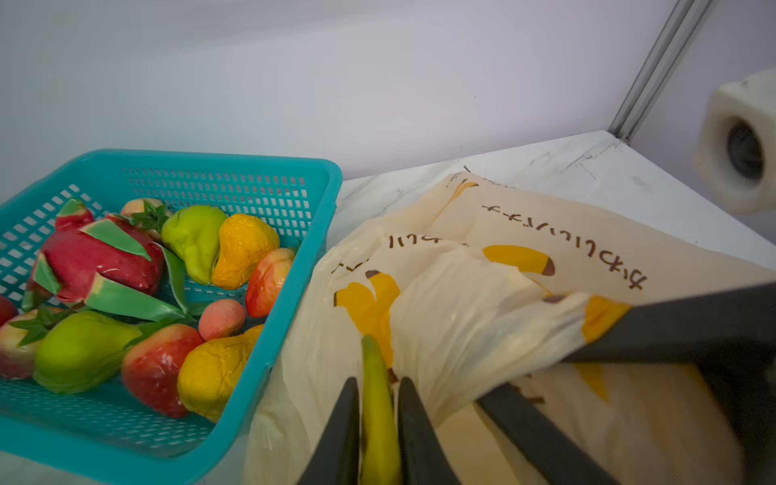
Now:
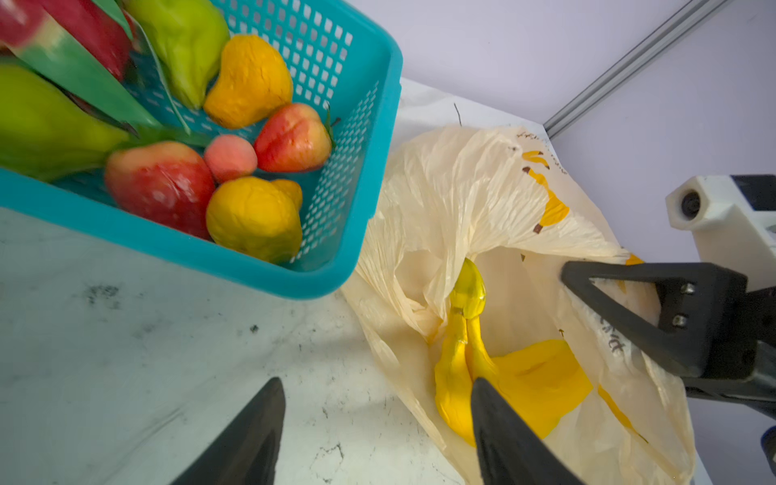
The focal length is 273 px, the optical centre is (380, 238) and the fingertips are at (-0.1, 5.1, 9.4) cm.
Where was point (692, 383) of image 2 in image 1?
out of view
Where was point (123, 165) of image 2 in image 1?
[126, 361]
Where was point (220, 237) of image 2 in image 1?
[184, 406]
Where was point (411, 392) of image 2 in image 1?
out of view
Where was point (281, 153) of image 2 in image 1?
[258, 300]
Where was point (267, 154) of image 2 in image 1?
[251, 303]
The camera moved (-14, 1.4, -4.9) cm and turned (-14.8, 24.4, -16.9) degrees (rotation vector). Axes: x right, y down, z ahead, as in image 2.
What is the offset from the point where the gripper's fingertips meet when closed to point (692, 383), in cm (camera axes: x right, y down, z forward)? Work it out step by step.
Same point in image 1: out of view, so can't triangulate
Depth ≈ 15.9 cm
Right of the camera ≈ 18.2 cm
Down from the camera ≈ 7.9 cm
Offset = (right, down, depth) - fingertips = (18.2, 7.9, 15.9) - (-0.1, 5.1, 9.4) = (18.3, 2.8, 6.5) cm
Between the fingers? no
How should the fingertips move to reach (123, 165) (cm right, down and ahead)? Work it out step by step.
Same point in image 1: (126, 361)
Lens distortion: small
Without the rotation = (126, 361) rotated by (14.8, -24.4, 16.9) degrees = (-274, 190)
Shift in x = -274 - 123 = -397 px
Pixels from centre = -274 - 380 = -654 px
Depth = (focal length · move right - pixels from centre · move ahead) / shift = (273 · (-14) - (-654) · (-4.9)) / (-397) = (-3822 - 3204.6) / (-397) = -7026.6 / (-397) = 17.7 cm
Right of the camera ≈ -16.8 cm
Down from the camera ≈ -4.5 cm
Offset = (right, down, depth) - fingertips = (-16.8, -4.5, 17.7) - (-0.1, 5.1, 9.4) = (-16.7, -9.6, 8.3) cm
Between the fingers? no
